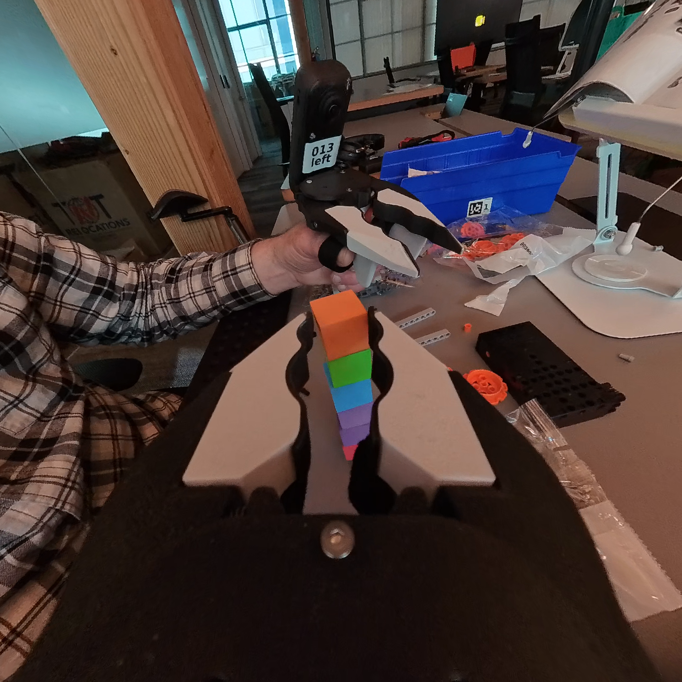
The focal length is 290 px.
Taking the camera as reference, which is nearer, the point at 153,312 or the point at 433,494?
the point at 433,494

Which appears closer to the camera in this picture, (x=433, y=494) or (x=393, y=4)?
(x=433, y=494)

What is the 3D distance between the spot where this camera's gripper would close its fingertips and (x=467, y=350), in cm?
21.8

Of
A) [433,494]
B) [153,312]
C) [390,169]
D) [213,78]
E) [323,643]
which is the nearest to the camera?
[323,643]

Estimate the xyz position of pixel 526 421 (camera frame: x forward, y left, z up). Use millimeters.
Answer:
(230, -150, -65)

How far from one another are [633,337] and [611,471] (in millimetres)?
161

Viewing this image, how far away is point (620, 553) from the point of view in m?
0.18

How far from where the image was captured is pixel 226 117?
13.531 ft

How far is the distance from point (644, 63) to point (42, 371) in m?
0.64

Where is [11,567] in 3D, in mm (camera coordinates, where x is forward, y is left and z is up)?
(195, 225, -154)

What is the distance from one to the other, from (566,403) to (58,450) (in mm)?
423

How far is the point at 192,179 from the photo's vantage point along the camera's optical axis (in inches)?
26.14

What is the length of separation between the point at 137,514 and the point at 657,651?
0.26m

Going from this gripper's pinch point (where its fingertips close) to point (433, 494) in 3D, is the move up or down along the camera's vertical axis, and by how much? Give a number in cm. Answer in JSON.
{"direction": "down", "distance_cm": 4.9}

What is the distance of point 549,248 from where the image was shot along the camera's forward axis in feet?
1.21

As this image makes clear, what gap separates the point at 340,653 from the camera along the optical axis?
0.125 ft

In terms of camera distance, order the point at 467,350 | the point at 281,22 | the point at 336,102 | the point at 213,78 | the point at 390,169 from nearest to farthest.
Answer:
the point at 336,102 < the point at 467,350 < the point at 390,169 < the point at 213,78 < the point at 281,22

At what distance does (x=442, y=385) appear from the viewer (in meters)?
0.09

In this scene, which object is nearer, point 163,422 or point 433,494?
point 433,494

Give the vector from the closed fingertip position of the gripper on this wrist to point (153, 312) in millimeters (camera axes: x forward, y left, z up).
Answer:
(252, 266, 26)

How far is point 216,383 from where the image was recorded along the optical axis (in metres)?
0.09

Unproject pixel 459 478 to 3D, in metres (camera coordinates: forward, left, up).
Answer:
(0.063, -0.026, -0.030)

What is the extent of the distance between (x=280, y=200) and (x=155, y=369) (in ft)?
8.33

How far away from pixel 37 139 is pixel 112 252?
0.77 metres

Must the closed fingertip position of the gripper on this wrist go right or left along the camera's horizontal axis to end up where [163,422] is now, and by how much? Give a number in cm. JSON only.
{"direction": "left", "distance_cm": 26.4}

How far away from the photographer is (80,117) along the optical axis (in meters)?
1.90

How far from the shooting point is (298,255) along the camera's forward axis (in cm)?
30.6
